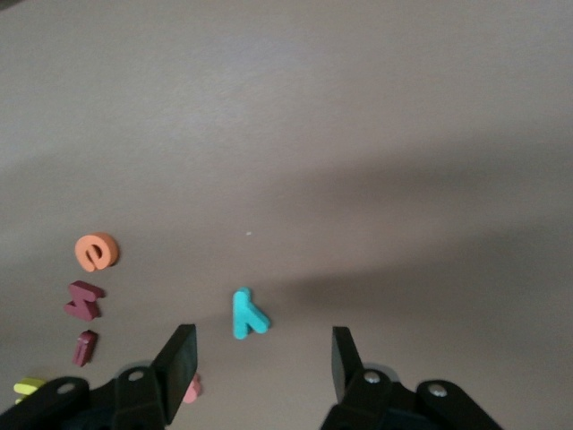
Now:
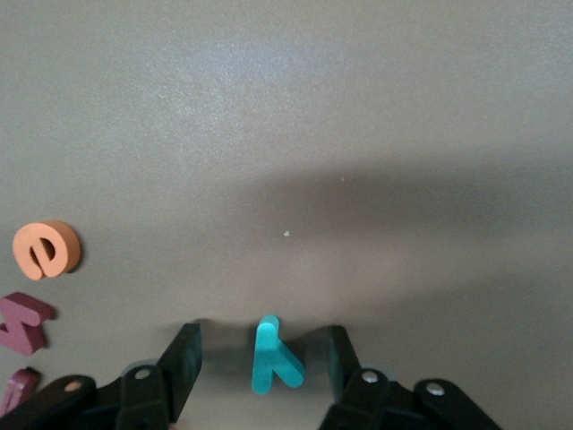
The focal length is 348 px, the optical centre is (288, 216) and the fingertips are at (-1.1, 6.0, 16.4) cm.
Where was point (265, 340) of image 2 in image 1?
[240, 305]
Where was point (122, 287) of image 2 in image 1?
[146, 273]
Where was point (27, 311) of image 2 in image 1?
[86, 292]
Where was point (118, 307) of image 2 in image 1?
[145, 287]
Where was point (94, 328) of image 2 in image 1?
[130, 302]
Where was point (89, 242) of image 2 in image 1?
[124, 244]
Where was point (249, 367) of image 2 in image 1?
[230, 321]
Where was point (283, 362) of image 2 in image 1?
[253, 317]
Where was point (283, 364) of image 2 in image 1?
[253, 318]
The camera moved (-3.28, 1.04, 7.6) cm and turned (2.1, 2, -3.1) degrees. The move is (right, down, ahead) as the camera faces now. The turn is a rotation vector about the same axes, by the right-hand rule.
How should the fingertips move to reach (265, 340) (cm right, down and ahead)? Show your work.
Same point in image 1: (240, 305)
Lens distortion: small
With the camera's turn undone = (240, 305) rotated by (-2.1, -2, 3.1) degrees = (222, 316)
Parallax in x = 222 - 265 = -43 px
Pixels from centre = 222 - 288 = -66 px
Depth = (focal length * move right - pixels from centre * move ahead) / parallax = (348 * (-3.28) - (-66) * 7.6) / (-43) = (-1141.44 - (-501.6)) / (-43) = -639.84 / (-43) = 14.9 cm
Right of the camera = (x - centre x) * depth / focal length = (265 - 288) * 14.9 / 348 = -1.0 cm
Down from the camera = (y - centre y) * depth / focal length = (340 - 216) * 14.9 / 348 = 5.3 cm
From the fingertips = (right, down, depth) - fingertips = (-1.0, 5.3, 14.9) - (-1.1, 6.0, 16.4) = (0.1, -0.7, -1.5) cm
Between the fingers? yes
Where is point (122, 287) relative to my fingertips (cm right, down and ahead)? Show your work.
Same point in image 1: (146, 273)
Lens distortion: small
With the camera's turn undone = (146, 273) rotated by (-2.1, -2, 3.1) degrees = (127, 279)
Parallax in y = 279 - 287 = -8 px, too small to triangulate
Depth: about 15.7 cm
Right of the camera = (x - centre x) * depth / focal length = (122 - 288) * 15.7 / 348 = -7.5 cm
Down from the camera = (y - centre y) * depth / focal length = (287 - 216) * 15.7 / 348 = 3.2 cm
From the fingertips = (right, down, depth) - fingertips = (-7.5, 3.2, 15.7) - (-1.1, 6.0, 16.4) = (-6.4, -2.8, -0.7) cm
Between the fingers? no
